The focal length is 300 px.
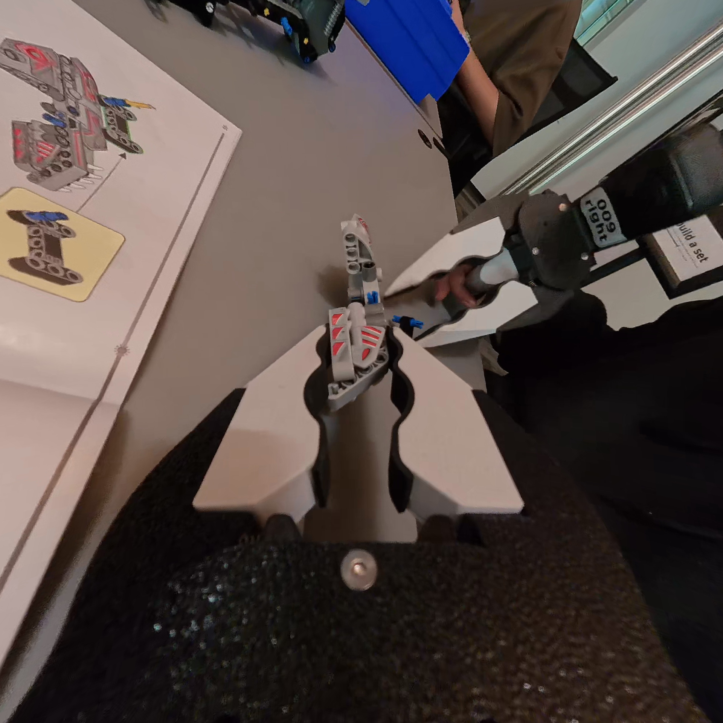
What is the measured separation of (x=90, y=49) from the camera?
0.487ft

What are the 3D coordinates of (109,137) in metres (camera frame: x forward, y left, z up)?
(0.138, 0.114, 0.102)

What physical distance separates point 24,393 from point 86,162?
0.104 meters

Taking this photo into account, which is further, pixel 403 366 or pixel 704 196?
pixel 704 196

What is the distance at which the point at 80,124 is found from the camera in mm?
131

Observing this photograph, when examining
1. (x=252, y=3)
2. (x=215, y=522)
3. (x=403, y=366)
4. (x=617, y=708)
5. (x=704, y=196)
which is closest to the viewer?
(x=617, y=708)

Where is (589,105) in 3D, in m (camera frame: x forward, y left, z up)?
(2.982, -2.241, 2.519)

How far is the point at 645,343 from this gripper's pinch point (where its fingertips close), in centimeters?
27.7

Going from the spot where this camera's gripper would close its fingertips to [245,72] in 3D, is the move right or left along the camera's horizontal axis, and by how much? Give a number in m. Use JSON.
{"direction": "left", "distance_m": 0.087}

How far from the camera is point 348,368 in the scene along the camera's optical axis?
0.116 m

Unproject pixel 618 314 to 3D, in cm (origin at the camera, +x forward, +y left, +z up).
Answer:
(231.0, -195.8, 35.4)

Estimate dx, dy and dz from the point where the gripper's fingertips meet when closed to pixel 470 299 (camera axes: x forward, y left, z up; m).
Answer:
(0.123, -0.099, 0.042)

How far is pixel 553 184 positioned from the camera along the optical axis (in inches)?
126.52

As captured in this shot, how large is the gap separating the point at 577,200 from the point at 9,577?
337 millimetres

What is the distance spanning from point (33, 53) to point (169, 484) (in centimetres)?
19.6

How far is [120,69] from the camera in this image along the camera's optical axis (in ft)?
0.510

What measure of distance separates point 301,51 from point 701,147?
1.049 ft

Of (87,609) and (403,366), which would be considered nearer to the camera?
(87,609)

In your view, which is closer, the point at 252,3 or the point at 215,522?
the point at 215,522

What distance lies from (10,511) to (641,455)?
304 mm

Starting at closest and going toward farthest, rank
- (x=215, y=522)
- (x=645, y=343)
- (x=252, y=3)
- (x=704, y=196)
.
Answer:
1. (x=215, y=522)
2. (x=704, y=196)
3. (x=252, y=3)
4. (x=645, y=343)

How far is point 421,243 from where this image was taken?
32.9 centimetres

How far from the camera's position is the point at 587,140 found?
9.916 feet

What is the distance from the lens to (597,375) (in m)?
0.272

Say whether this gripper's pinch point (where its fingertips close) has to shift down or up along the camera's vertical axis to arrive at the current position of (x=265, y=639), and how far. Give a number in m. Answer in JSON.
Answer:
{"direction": "down", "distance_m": 0.053}

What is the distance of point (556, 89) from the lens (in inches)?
38.18

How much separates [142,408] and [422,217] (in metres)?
0.346
